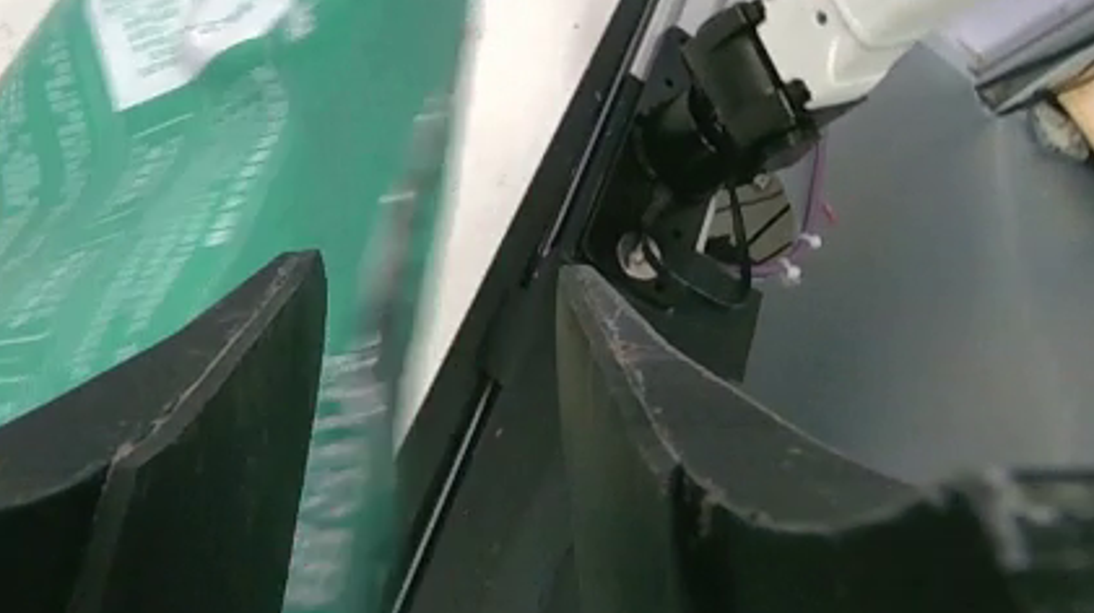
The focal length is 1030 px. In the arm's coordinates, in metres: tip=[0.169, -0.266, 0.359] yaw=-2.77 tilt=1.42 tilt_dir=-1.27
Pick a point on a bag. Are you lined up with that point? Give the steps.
Bag: at (224, 102)
Going straight down, the gripper lands at: (348, 361)
Error right in the image ~ -0.024 m
Error up in the image ~ 0.071 m
Image right, in the arm's axes = (cos(yaw), sin(yaw)) = (cos(-2.77), sin(-2.77)) = (-0.932, -0.363)
Image up, in the arm's axes = (-sin(yaw), cos(yaw)) = (0.363, -0.932)
Move = error right * image right + error up * image up = -0.024 * (-0.932, -0.363) + 0.071 * (0.363, -0.932) = (0.048, -0.057) m
New position = tip + move = (0.169, -0.266) + (0.048, -0.057) = (0.217, -0.323) m
Distance to move = sqrt(0.048**2 + (-0.057)**2) = 0.075 m
Lined up (within 0.02 m)? 0.075 >= 0.02, so no
